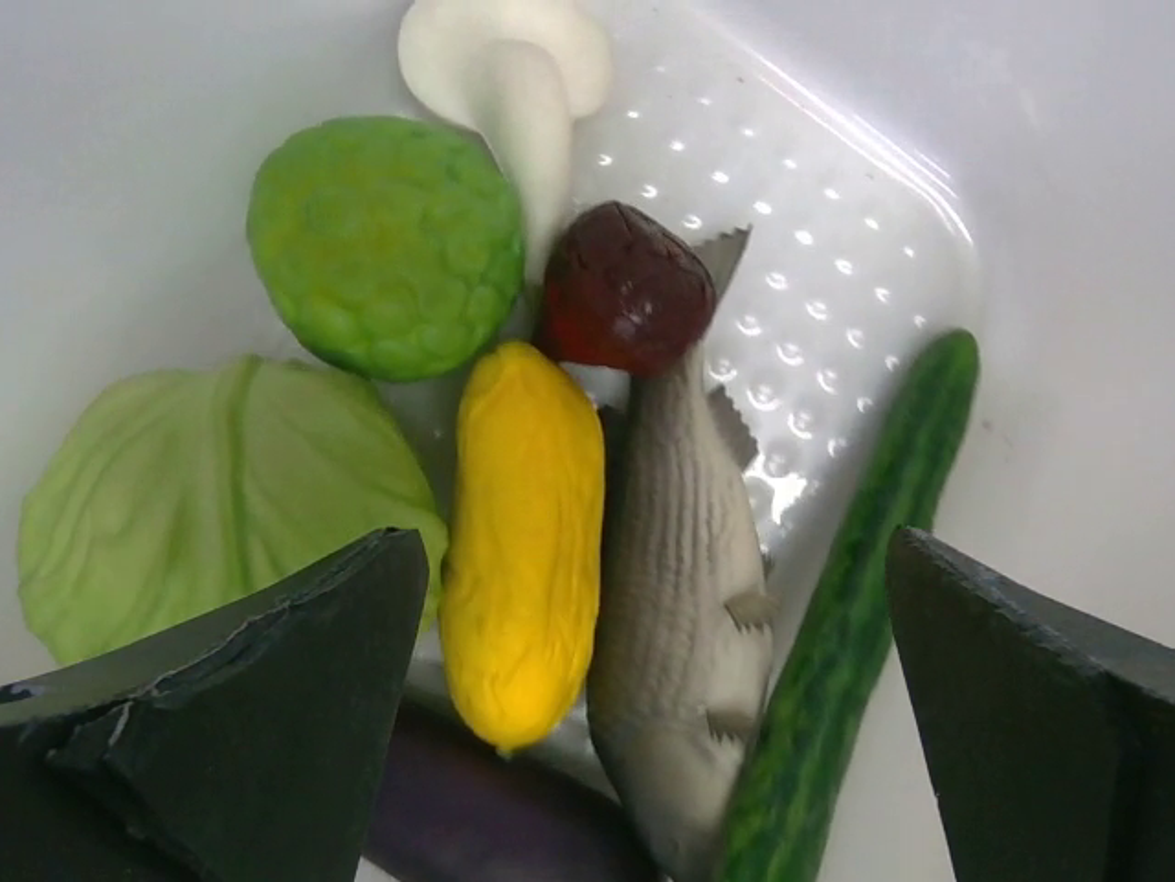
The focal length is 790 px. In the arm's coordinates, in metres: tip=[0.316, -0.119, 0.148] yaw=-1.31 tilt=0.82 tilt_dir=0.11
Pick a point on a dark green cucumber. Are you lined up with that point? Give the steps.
Dark green cucumber: at (797, 761)
Spot straight below the gripper: (603, 498)
Offset right in the picture ≈ 0.055 m
Offset up in the picture ≈ -0.075 m
Picture right, in the arm's axes = (cos(yaw), sin(yaw)) = (cos(-1.31), sin(-1.31)) = (0.258, -0.966)
Picture up, in the arm's axes = (-sin(yaw), cos(yaw)) = (0.966, 0.258)
Move = offset right * picture right + offset up * picture up = 0.055 * (0.258, -0.966) + (-0.075) * (0.966, 0.258) = (-0.058, -0.072) m
New position = tip + move = (0.316, -0.119) + (-0.058, -0.072) = (0.258, -0.191) m
Distance to move = sqrt((-0.058)^2 + (-0.072)^2) = 0.092 m
Lined up (within 0.02 m)? 0.092 >= 0.02, so no
